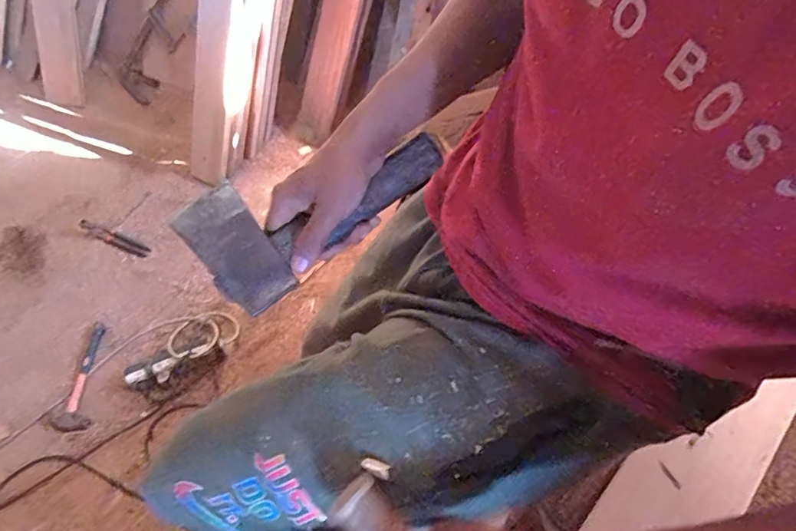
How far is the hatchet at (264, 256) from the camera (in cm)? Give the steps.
Edge pixels: (220, 292), (430, 133)
True size across the line of sight ≈ 24.0 cm
Size in pixels = √((430 - 220)² + (292 - 133)²) = 263 px
Focal length ≈ 510 px
Depth = focal length × true size / size in pixels = 510 × 24.0 / 263 = 46.5 cm
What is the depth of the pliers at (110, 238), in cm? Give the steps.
Edge pixels: (78, 222), (149, 254)
True size across the line of sight ≈ 22.3 cm
Size in pixels = √((149 - 78)² + (254 - 222)²) = 78 px
Depth = focal length × true size / size in pixels = 510 × 22.3 / 78 = 145.8 cm
